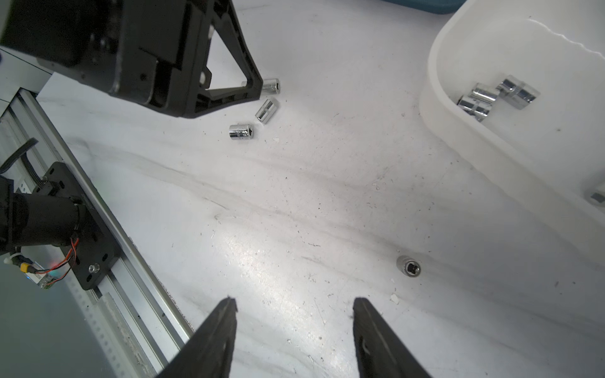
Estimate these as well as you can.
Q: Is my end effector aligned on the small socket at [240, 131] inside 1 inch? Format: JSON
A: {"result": false}
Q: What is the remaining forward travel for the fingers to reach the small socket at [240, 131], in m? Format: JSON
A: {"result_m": 0.208}
